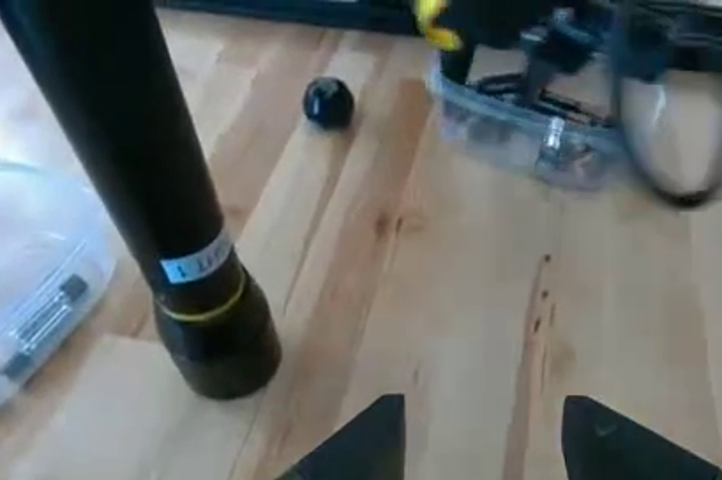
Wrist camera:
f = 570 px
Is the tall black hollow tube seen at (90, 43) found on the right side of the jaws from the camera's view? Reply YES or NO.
NO
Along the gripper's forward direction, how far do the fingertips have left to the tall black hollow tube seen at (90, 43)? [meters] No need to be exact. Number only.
0.06
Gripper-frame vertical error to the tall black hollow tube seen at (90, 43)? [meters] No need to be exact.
up 0.07
